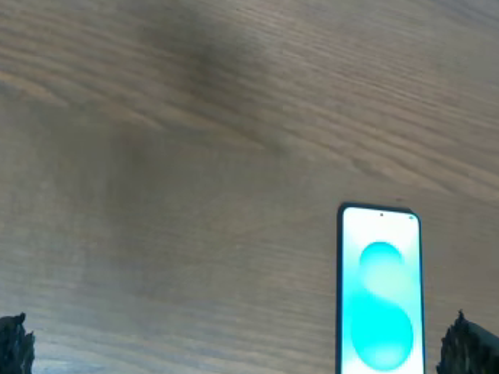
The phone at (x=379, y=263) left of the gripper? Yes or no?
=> No
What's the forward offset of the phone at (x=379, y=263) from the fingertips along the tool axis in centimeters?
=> 24.9 cm ahead.
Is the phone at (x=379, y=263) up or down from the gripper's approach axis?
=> It's down.
